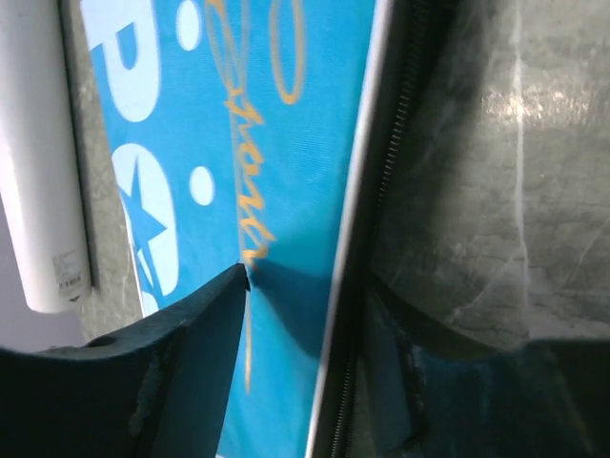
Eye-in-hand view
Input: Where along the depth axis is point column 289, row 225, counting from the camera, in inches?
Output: 5.2 in
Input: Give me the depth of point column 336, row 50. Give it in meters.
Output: 0.103 m
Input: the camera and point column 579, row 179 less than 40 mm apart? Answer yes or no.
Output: no
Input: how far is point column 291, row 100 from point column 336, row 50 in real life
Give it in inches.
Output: 0.9 in
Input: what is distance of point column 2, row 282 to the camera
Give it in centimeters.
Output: 51.8 cm
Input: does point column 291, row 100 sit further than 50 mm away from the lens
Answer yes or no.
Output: yes
